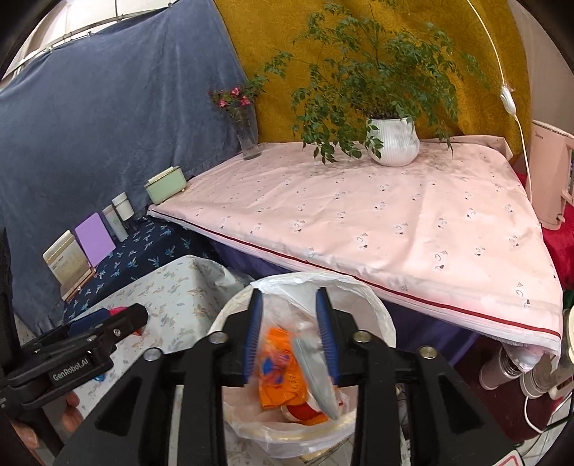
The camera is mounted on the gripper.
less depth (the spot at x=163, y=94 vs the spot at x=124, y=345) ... The spot at x=124, y=345
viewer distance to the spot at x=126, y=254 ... 73.1 centimetres
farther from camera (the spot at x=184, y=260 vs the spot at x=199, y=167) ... The spot at x=199, y=167
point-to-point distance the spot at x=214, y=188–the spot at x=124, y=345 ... 63.3 centimetres
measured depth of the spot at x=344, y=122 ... 53.3 centimetres
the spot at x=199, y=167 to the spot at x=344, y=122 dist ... 86.3 centimetres
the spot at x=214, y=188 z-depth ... 79.6 centimetres
